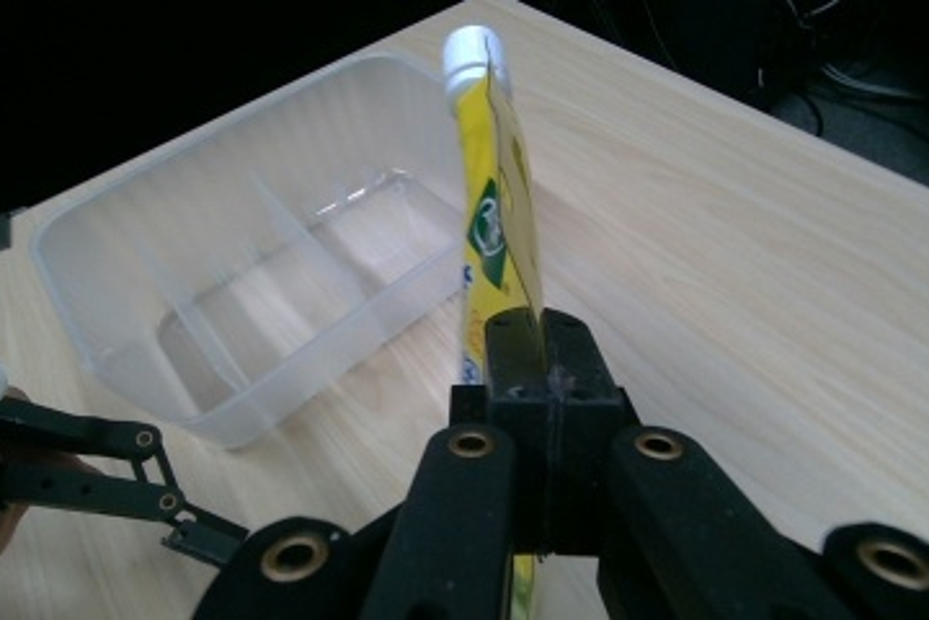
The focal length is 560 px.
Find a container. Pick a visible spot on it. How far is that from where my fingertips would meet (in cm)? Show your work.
Where the fingertips would meet: at (518, 343), depth ≈ 11.2 cm
Container: at (251, 262), depth ≈ 38.5 cm
Forward = object depth - fingertip depth = 38.5 - 11.2 = 27.3 cm
Right of the fingertips ≈ -16.2 cm
Down from the fingertips ≈ -4.0 cm
Distance = √(forward² + right² + down²) = √(27.3² + (-16.2)² + (-4.0)²) = 32.0 cm
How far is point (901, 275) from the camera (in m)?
0.33
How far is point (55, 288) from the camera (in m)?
0.27
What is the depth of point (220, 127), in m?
0.33
